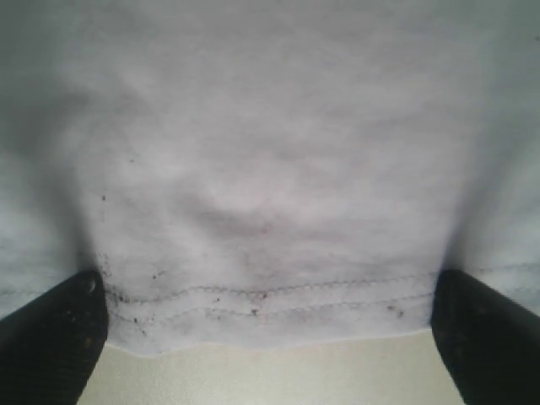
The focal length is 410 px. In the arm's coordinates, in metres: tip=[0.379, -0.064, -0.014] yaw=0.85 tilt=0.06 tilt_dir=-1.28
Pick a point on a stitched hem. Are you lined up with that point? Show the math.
Stitched hem: pixel (270, 308)
Where the gripper would land: (274, 298)
Gap right in the image ~ -0.001 m
Gap up in the image ~ -0.003 m
Image right, in the arm's axes = (cos(yaw), sin(yaw)) = (cos(0.85), sin(0.85)) = (0.660, 0.751)
Image up, in the arm's axes = (-sin(yaw), cos(yaw)) = (-0.751, 0.660)
Move = gap right * image right + gap up * image up = -0.001 * (0.660, 0.751) + (-0.003) * (-0.751, 0.660) = (0.002, -0.003) m
Goal = tip + move = (0.379, -0.064) + (0.002, -0.003) = (0.381, -0.067) m
Distance to move = sqrt(0.002**2 + (-0.003)**2) = 0.004 m
Lined up (within 0.02 m)? 0.004 < 0.02, so yes
